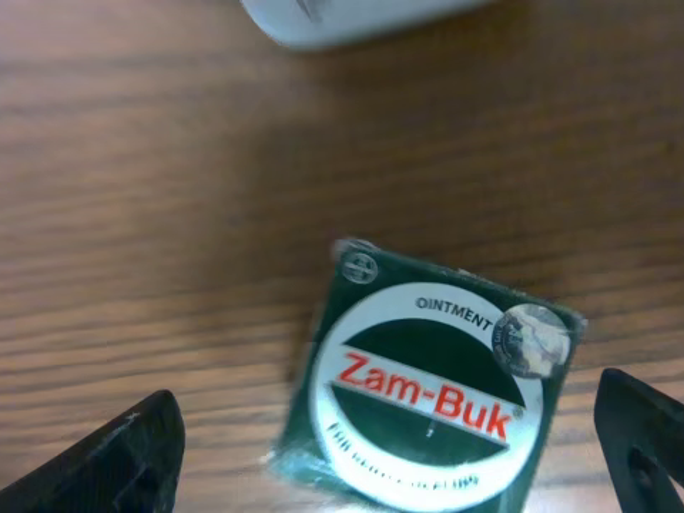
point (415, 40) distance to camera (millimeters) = 140
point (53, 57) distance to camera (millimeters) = 159
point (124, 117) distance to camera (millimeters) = 155
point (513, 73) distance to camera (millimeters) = 135
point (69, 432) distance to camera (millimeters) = 155
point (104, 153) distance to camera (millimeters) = 155
